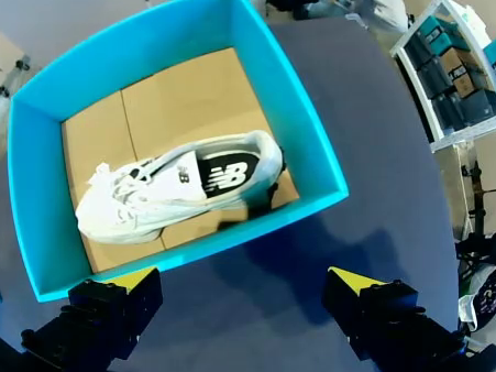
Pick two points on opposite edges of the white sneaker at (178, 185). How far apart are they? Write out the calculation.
Physical span ≈ 7.3 cm
Edges: (171, 151), (186, 218)
Span in pixels = sqrt((186 - 171)^2 + (218 - 151)^2) = 69 px
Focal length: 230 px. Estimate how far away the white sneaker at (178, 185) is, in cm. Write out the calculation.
Depth = focal length * physical span / span in pixels = 230 * 7.3 / 69 = 24.3 cm
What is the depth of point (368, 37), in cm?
38.5
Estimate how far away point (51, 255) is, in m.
0.23
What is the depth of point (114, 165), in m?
0.33
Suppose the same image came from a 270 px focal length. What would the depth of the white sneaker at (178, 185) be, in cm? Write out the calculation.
Depth = focal length * physical span / span in pixels = 270 * 7.3 / 69 = 28.6 cm
